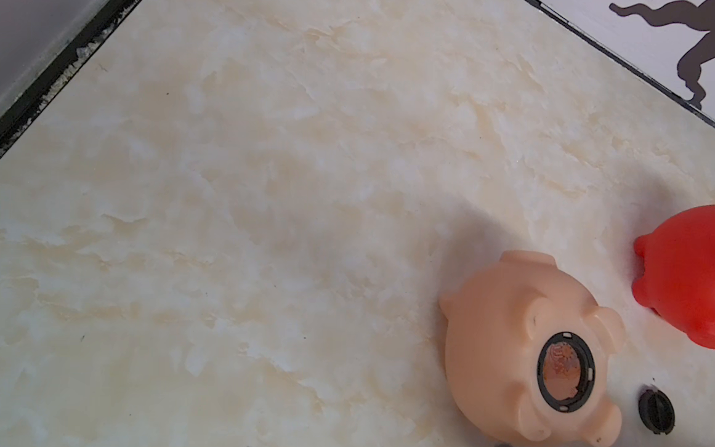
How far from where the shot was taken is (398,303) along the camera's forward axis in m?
0.33

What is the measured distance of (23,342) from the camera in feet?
0.83

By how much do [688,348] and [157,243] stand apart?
48.8 cm

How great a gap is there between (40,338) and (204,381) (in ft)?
0.32

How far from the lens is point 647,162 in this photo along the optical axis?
1.531ft

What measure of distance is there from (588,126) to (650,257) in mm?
152

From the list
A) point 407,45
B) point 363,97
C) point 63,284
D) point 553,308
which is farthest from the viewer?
point 407,45

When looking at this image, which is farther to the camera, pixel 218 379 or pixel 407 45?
pixel 407 45

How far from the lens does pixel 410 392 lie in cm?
30.5

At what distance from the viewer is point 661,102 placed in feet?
1.68

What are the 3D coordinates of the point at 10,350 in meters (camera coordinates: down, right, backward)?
(0.070, -0.204, -0.249)

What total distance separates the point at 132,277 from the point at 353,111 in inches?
8.47

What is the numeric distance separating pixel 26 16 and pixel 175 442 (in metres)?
0.31

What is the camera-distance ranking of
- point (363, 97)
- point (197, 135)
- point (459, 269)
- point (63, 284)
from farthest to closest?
1. point (363, 97)
2. point (459, 269)
3. point (197, 135)
4. point (63, 284)

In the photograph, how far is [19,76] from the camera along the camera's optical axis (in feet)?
1.09

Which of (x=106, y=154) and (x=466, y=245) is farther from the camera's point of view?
(x=466, y=245)

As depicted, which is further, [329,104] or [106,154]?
[329,104]

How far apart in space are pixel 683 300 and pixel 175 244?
16.21 inches

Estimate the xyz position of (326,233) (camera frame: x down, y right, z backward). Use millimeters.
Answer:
(8, -23, -328)

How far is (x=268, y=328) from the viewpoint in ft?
0.96

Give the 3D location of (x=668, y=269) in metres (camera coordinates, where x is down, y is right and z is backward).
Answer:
(0.039, 0.278, -0.359)

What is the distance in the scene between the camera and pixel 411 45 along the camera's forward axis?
0.42 m

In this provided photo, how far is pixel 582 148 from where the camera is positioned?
1.452 feet
